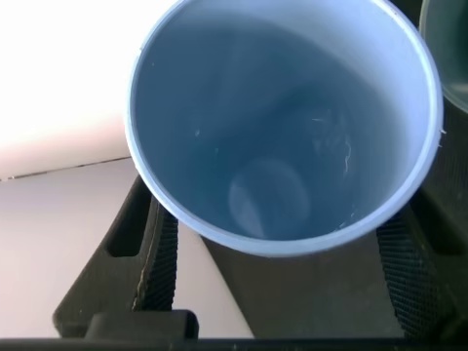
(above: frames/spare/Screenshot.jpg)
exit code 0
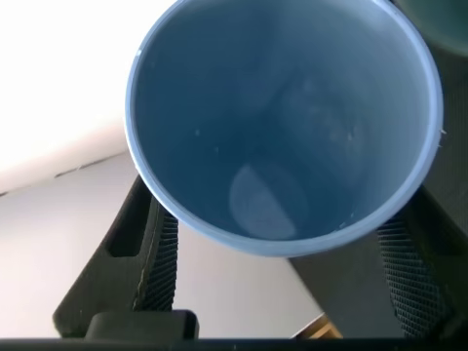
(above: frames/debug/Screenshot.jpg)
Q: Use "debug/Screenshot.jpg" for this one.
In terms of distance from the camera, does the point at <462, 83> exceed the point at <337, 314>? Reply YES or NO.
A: NO
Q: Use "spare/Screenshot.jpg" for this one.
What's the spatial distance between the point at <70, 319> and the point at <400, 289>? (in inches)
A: 3.4
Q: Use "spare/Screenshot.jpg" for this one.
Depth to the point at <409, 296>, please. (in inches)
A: 3.3
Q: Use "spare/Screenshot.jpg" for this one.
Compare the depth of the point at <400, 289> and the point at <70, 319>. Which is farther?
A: point at <400, 289>
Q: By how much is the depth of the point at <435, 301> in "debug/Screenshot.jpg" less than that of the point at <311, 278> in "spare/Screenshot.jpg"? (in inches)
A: 10.1
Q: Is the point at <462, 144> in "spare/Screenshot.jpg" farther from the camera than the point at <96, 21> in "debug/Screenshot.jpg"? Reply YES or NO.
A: NO
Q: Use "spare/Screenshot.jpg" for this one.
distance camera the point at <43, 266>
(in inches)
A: 17.8
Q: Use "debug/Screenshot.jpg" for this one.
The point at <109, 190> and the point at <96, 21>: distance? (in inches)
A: 11.3
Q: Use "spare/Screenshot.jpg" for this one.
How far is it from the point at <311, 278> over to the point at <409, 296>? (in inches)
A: 10.1
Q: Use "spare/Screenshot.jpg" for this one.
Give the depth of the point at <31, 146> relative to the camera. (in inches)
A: 19.6
